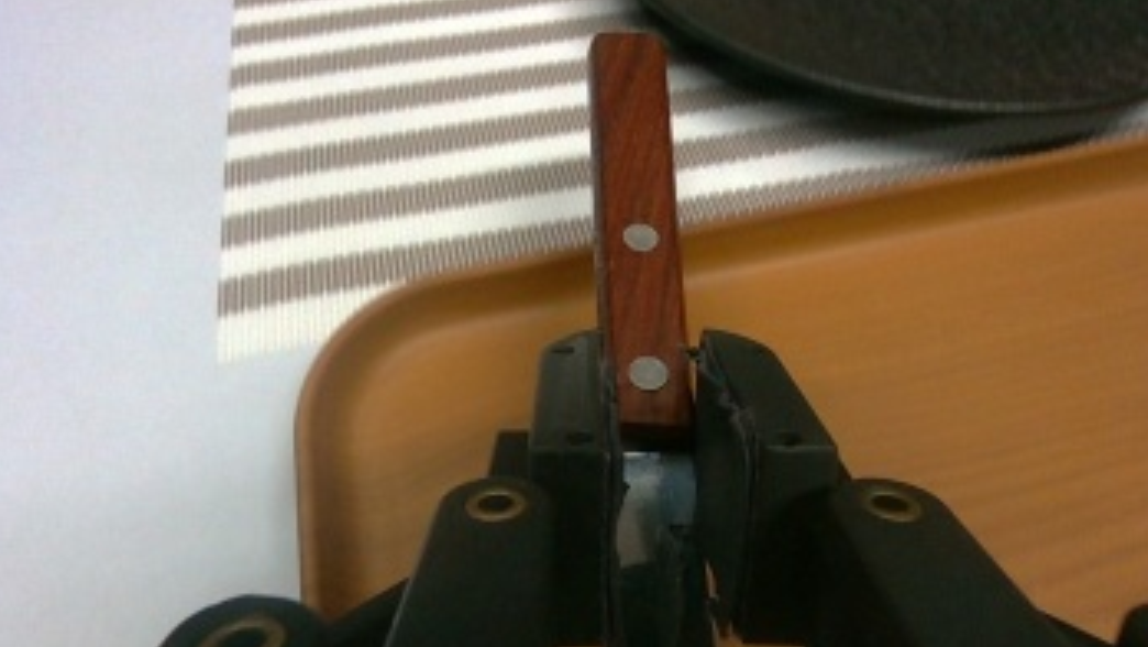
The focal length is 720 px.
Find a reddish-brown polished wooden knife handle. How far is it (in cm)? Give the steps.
Location: (635, 173)
Endpoints: (599, 240), (678, 234)
Span in the image = sqrt((678 - 599)^2 + (240 - 234)^2) = 79 px
Physical span: about 1.2 cm
Depth = focal length * physical span / span in the image = 720 * 1.2 / 79 = 10.9 cm
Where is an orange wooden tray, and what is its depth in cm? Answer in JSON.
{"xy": [1017, 311], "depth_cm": 16.7}
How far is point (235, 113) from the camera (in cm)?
21.4
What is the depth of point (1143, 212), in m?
0.183
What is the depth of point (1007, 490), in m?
0.143
